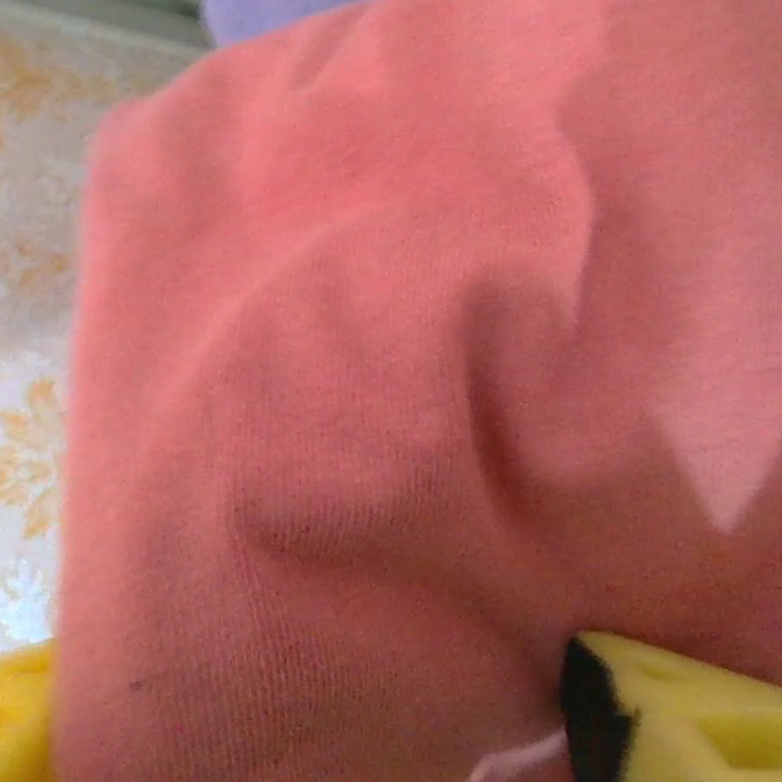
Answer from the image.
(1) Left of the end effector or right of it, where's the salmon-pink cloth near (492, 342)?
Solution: right
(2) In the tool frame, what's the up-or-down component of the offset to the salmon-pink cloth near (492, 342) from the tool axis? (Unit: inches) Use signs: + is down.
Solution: -1.9
